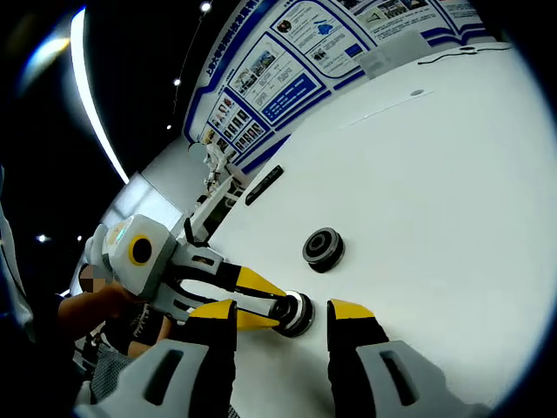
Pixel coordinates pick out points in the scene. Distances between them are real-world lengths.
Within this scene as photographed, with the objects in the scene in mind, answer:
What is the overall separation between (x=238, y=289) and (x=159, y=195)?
422.0 cm

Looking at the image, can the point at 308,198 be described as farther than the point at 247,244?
No

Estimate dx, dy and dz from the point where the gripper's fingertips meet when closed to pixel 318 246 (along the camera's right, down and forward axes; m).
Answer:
(0.031, -0.032, 0.050)

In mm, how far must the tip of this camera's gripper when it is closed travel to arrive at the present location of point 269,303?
81

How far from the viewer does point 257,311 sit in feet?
0.65

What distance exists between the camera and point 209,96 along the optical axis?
8.062 ft

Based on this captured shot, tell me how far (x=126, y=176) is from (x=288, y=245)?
424.1 centimetres

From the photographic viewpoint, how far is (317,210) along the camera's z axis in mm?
259

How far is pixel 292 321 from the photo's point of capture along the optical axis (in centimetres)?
13.1

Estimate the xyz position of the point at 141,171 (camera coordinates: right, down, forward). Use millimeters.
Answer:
(-3203, -996, 3209)

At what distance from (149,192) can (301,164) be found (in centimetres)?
411.5

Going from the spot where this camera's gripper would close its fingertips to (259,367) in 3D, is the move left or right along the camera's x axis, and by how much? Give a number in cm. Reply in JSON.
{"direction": "left", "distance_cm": 2.6}

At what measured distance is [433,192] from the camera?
127 millimetres

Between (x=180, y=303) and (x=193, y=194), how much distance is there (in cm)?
414.0

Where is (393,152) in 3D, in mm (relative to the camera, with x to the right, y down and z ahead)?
(155, -87, 211)

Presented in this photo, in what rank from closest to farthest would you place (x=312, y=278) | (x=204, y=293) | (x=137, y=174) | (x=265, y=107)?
(x=312, y=278), (x=204, y=293), (x=265, y=107), (x=137, y=174)

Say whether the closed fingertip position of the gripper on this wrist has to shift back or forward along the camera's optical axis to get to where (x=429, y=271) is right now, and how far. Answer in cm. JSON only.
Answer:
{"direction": "back", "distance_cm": 3.2}

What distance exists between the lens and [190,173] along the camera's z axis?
378.8 cm

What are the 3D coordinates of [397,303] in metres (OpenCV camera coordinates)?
(0.079, 0.060, 0.098)

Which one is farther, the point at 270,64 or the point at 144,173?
the point at 144,173

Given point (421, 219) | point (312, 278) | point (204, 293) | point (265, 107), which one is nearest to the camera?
point (421, 219)

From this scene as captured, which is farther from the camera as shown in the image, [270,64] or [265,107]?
[265,107]

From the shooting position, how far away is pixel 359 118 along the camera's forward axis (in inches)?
15.38

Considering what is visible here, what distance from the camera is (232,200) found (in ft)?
6.78

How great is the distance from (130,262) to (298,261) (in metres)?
0.18

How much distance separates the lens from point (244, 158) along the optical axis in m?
3.41

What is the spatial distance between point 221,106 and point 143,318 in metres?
3.07
